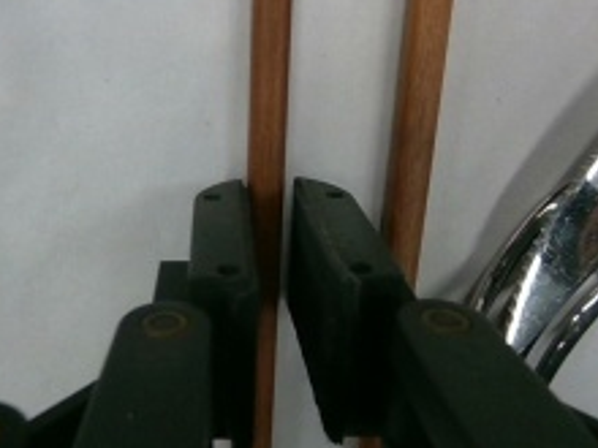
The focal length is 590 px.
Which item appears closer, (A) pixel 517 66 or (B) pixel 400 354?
(B) pixel 400 354

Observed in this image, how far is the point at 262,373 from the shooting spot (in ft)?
0.339

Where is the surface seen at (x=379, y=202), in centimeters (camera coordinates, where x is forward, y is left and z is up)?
(11.3, -1.4, 0.4)

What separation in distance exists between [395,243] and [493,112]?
0.030 metres

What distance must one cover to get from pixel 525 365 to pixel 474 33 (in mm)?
67

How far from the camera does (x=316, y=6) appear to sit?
0.343ft

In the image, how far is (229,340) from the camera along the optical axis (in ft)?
0.237

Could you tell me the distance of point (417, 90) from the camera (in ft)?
0.353

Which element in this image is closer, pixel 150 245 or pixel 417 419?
pixel 417 419

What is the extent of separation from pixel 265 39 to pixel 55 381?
0.075 meters

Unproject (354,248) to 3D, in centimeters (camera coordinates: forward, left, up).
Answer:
(7.9, -0.7, -0.3)

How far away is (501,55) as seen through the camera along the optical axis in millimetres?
111

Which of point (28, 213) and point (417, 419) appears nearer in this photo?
point (417, 419)

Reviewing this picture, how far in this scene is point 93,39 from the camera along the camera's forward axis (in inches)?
3.91

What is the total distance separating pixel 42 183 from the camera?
0.335 feet

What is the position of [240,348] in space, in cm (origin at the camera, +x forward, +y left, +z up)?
(7.3, 0.7, -1.5)

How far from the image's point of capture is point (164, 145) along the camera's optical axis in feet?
0.343

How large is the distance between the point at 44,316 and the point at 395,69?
79 mm

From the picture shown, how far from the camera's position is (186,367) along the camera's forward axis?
6.0 centimetres

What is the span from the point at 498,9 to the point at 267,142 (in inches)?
1.92
